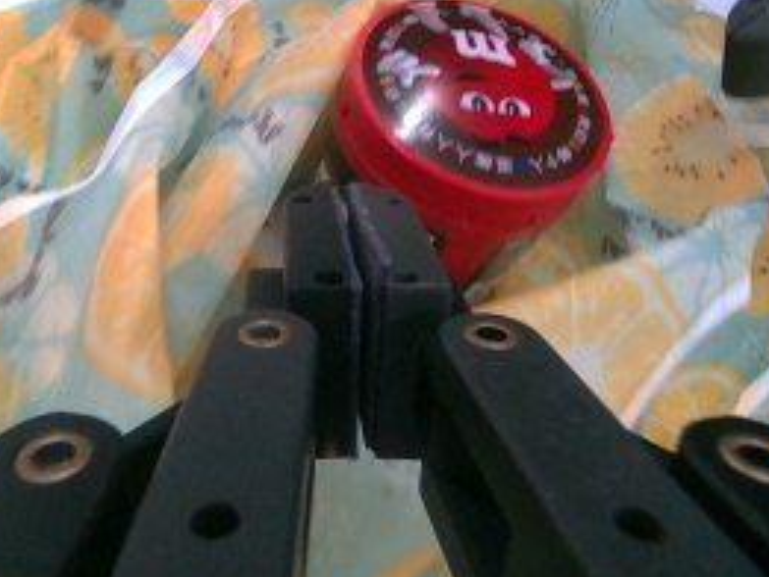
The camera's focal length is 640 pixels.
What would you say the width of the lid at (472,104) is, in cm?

6.0 cm

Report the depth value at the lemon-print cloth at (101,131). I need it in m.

0.163 m

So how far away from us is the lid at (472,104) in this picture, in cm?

14.2 cm

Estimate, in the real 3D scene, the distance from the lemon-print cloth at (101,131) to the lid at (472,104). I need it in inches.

3.6 in

